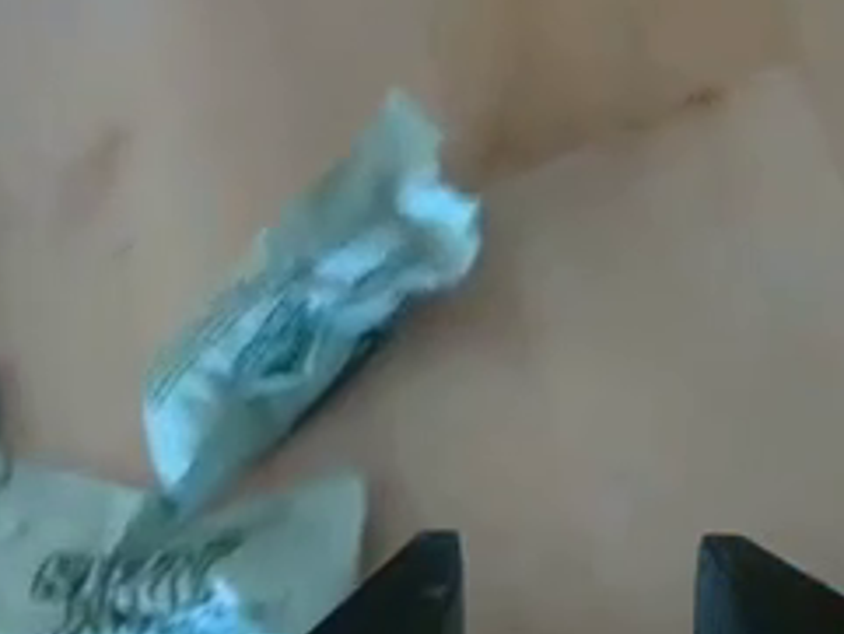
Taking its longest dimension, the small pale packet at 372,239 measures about 51 millimetres.
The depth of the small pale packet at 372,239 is 139 millimetres.
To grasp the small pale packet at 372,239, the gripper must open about 19 millimetres.
